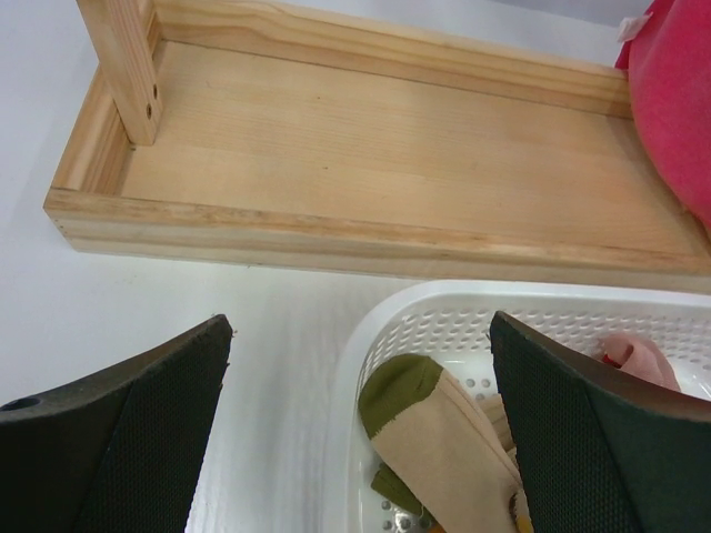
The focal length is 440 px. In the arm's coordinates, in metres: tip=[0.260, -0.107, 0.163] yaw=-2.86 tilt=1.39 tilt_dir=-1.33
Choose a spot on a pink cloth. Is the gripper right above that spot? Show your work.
Pink cloth: at (638, 355)
Where the gripper would land: (306, 411)
Error right in the image ≈ 0.204 m
Error up in the image ≈ 0.029 m
Image right, in the arm's axes = (cos(yaw), sin(yaw)) = (cos(-2.86), sin(-2.86)) = (-0.961, -0.278)
Image up, in the arm's axes = (-sin(yaw), cos(yaw)) = (0.278, -0.961)
Move = error right · image right + error up · image up = 0.204 · (-0.961, -0.278) + 0.029 · (0.278, -0.961) = (-0.188, -0.085) m
New position = tip + move = (0.260, -0.107) + (-0.188, -0.085) = (0.072, -0.192) m
Length of the move = √((-0.188)² + (-0.085)²) = 0.206 m
Lined up (within 0.02 m)? 0.206 ≥ 0.02, so no
